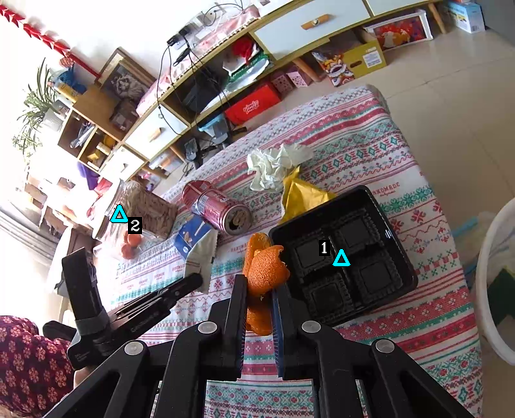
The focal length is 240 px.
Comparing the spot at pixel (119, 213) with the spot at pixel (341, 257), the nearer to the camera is the spot at pixel (341, 257).
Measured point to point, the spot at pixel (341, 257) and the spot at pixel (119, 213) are 0.418 m apart.
